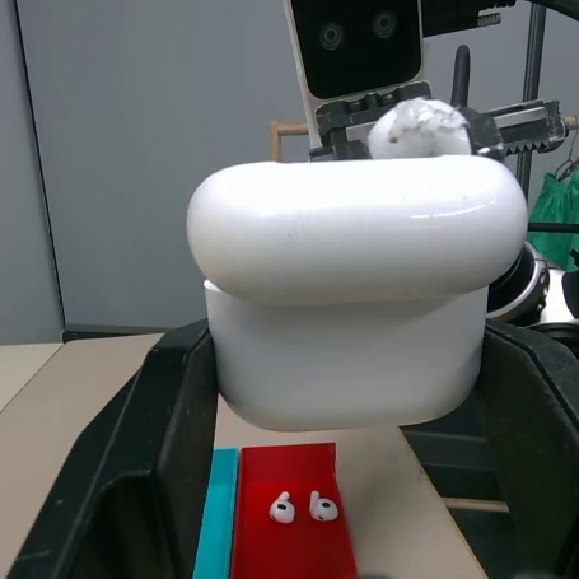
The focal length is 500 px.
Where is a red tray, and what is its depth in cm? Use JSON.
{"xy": [307, 552], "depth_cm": 30.0}
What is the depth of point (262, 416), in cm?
9.3
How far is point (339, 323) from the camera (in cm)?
8.6
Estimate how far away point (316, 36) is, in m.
0.16
